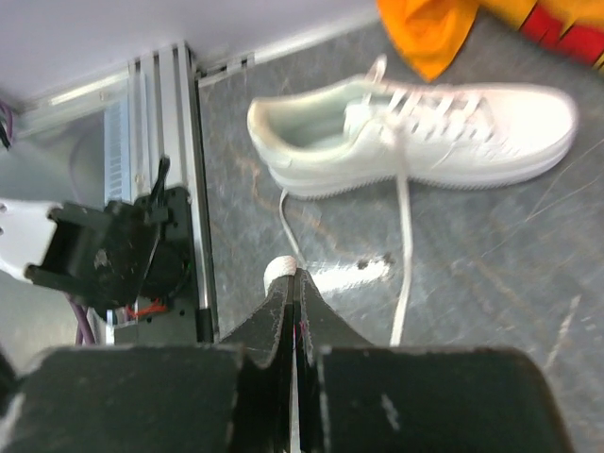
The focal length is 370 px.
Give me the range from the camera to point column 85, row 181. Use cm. Point column 85, row 181 sits 48.6 cm from the camera.
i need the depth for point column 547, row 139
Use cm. In this image, the depth of point column 547, row 139 is roughly 30.3 cm.
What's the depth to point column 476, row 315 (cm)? Point column 476, row 315 is at a depth of 32.8 cm.
